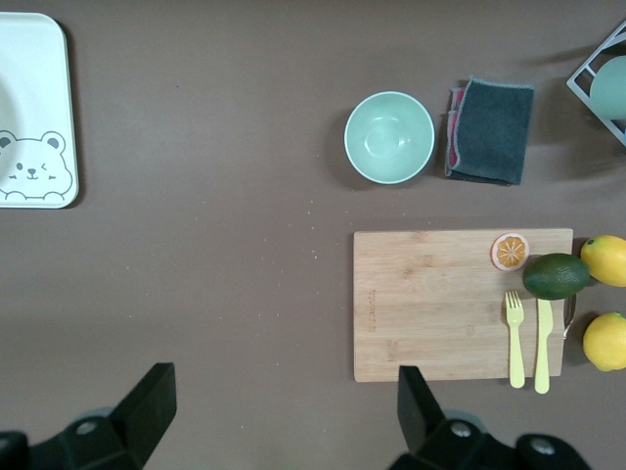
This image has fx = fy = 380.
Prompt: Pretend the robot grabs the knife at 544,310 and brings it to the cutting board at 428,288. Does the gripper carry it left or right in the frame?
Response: left

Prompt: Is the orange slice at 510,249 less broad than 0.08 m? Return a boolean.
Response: True

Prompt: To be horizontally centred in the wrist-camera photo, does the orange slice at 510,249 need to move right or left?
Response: left

